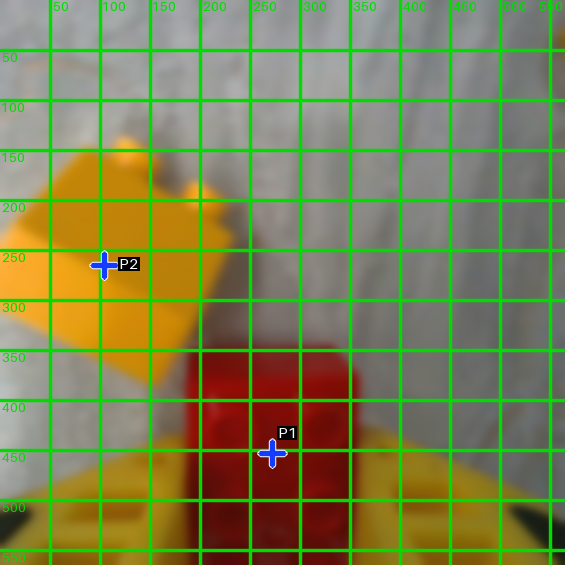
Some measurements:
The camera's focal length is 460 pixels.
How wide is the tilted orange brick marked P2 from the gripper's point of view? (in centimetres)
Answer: Roughly 3.1 centimetres.
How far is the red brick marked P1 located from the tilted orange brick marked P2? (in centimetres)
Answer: Roughly 4.3 centimetres.
